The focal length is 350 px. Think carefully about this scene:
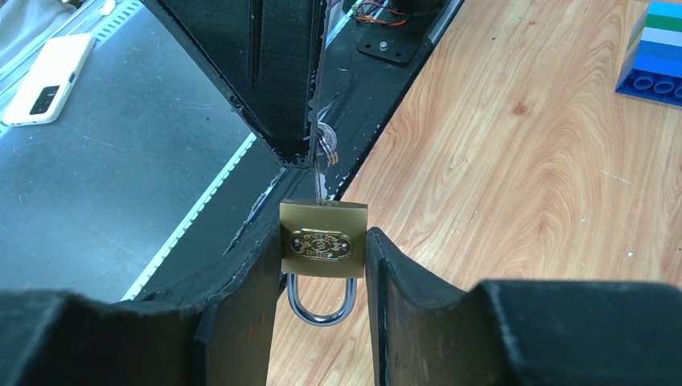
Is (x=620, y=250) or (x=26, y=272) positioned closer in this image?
(x=620, y=250)

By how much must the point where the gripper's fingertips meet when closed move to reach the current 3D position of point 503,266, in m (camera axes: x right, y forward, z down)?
(0.145, 0.137, 0.045)

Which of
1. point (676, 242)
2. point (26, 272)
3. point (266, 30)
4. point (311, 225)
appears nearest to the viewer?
point (266, 30)

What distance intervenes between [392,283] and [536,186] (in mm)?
284

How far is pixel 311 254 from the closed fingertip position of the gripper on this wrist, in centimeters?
4.3

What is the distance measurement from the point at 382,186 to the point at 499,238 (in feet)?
0.37

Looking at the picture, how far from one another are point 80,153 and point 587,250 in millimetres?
560

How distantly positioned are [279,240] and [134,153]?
1.200 feet

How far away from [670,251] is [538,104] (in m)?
0.17

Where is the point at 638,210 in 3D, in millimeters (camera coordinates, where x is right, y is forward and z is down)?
(254, 288, 16)

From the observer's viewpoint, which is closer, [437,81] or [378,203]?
[378,203]

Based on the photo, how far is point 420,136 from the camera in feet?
1.18

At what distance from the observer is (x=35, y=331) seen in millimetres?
32

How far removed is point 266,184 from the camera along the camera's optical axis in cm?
36.0

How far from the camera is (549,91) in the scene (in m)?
0.36

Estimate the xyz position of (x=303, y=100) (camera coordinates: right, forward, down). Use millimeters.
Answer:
(-12, 125, -33)

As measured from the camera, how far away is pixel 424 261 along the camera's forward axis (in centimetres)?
29.9

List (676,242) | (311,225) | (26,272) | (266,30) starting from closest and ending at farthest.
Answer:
(266,30) → (311,225) → (676,242) → (26,272)

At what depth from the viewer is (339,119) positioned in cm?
38.4

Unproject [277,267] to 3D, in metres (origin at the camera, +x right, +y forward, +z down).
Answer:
(-0.021, 0.121, 0.027)

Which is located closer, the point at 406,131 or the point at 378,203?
the point at 378,203

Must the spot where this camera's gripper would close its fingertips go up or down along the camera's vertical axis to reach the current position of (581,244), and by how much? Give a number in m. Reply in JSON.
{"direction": "down", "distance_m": 0.027}

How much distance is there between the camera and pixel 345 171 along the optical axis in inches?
13.94

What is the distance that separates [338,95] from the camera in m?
0.40

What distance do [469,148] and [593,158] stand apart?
0.360 ft

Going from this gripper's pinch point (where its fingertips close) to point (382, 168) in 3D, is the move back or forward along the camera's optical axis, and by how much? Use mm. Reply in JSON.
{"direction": "forward", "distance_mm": 199}

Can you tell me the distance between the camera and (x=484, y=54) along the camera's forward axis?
39.3 centimetres
